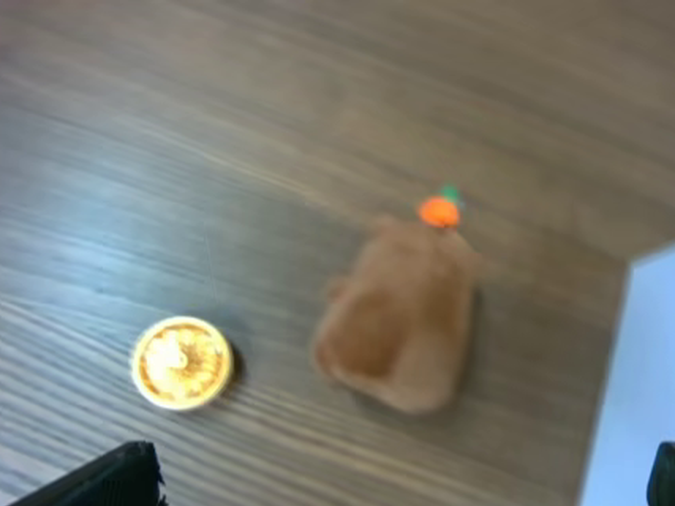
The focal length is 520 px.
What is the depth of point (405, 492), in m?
0.315
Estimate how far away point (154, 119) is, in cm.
33.4
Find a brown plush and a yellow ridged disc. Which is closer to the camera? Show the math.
Brown plush: pixel (391, 342), depth ≈ 25.2 cm
Yellow ridged disc: pixel (182, 358), depth ≈ 27.8 cm
Depths: 25.2 < 27.8
Answer: brown plush
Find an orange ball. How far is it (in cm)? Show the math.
Pixel: (440, 211)
Endpoints: (419, 211), (459, 211)
Size in the image = 459 - 419 = 40 px
True size ≈ 2.4 cm
Depth = focal length * true size / size in the image = 520 * 2.4 / 40 = 31.2 cm
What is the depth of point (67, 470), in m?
0.277
